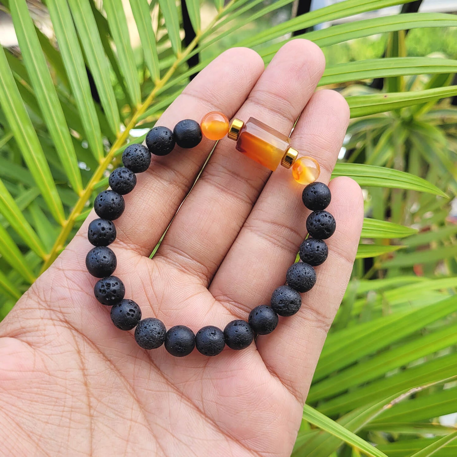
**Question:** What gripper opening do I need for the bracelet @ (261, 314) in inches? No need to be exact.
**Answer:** approx. 3 inches

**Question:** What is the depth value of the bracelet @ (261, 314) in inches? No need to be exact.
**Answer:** approx. 7 inches

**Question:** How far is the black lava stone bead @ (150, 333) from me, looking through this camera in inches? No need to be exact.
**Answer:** approx. 6 inches

